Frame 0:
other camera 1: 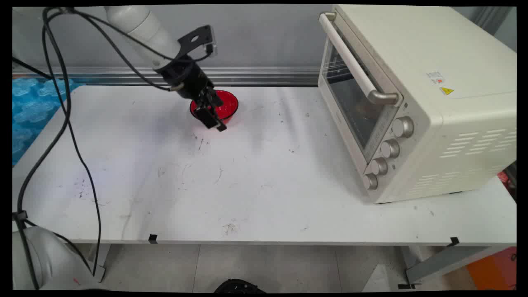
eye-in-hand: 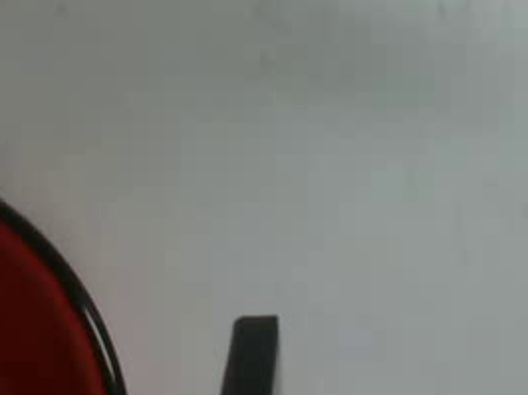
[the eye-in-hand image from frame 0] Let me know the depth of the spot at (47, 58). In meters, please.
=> 0.355 m
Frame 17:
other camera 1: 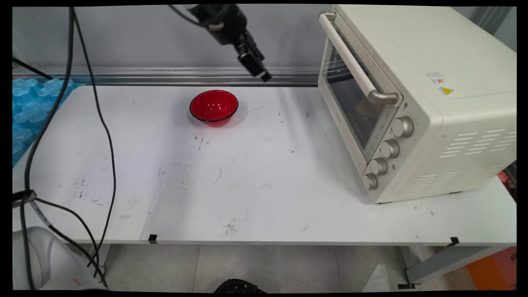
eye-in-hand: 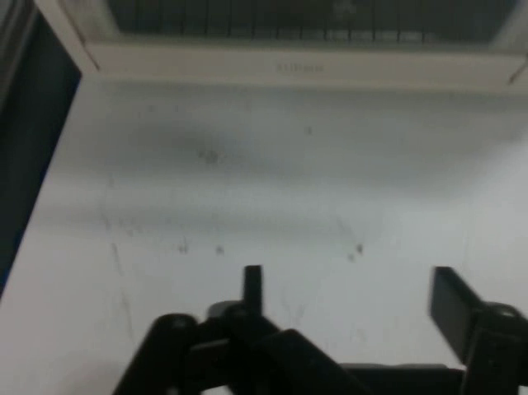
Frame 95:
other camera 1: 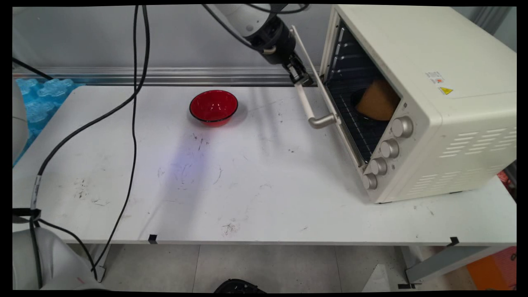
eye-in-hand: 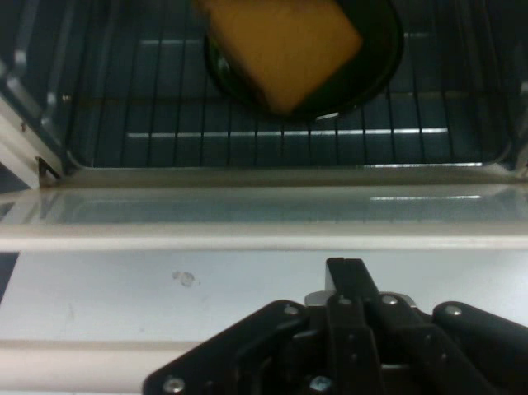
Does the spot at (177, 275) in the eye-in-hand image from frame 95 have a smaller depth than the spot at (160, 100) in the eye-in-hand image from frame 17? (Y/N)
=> Y
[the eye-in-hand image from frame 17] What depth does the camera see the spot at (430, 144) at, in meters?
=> 0.503 m
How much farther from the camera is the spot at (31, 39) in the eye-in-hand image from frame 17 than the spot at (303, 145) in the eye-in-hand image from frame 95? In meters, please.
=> 0.083 m
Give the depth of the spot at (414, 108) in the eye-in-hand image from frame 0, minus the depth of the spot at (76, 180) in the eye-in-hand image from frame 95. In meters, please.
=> -0.093 m
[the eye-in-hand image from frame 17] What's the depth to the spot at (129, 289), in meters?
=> 0.465 m
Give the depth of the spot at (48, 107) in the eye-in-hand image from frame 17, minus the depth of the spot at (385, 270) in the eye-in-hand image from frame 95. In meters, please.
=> 0.115 m
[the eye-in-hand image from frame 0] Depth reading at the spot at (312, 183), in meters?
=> 0.346 m
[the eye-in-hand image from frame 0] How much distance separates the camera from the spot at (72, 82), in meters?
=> 0.353 m
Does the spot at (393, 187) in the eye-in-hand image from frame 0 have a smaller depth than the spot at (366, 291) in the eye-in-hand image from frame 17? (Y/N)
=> Y
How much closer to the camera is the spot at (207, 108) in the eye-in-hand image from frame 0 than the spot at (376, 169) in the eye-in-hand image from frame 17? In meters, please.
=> 0.145 m
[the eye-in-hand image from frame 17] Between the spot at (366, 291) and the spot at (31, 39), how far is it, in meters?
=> 0.444 m
